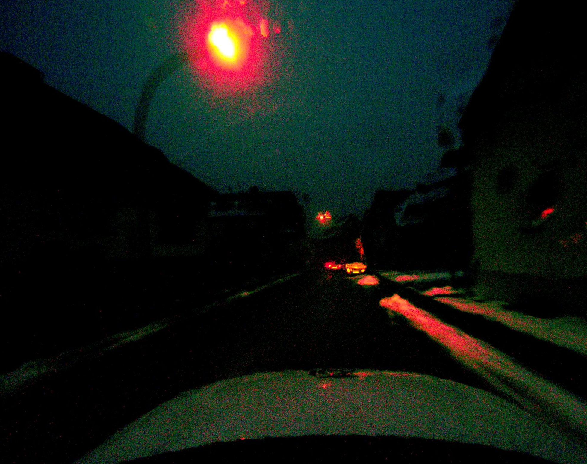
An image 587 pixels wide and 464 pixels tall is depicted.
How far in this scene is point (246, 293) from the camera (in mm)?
12597

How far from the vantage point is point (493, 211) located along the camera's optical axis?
7.73 metres

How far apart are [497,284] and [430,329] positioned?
12.3ft

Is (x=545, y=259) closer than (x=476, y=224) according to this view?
Yes

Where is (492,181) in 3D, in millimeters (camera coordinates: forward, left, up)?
(7764, -5609, 1409)

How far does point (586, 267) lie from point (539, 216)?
5.55ft

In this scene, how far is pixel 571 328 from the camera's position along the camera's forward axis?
431 centimetres

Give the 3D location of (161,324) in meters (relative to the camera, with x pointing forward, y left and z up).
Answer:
(7.00, 3.05, -2.15)

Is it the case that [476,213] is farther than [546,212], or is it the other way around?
[476,213]

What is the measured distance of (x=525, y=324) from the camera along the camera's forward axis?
4834 mm

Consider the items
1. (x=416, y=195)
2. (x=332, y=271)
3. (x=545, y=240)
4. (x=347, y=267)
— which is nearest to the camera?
(x=545, y=240)

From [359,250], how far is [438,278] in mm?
31223

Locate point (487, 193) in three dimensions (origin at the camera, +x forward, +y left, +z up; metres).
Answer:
(7.96, -5.61, 1.09)

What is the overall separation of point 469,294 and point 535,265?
2.78 metres

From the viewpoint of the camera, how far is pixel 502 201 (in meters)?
7.38

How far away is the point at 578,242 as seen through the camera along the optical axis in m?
5.34

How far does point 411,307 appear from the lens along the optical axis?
25.1 feet

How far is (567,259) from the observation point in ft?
18.2

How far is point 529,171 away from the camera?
6.60 meters

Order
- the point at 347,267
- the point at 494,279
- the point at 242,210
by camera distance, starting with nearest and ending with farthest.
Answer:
1. the point at 494,279
2. the point at 347,267
3. the point at 242,210

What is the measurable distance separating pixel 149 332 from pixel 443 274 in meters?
15.4

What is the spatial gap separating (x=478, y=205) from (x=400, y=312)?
4107mm

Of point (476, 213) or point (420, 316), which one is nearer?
point (420, 316)
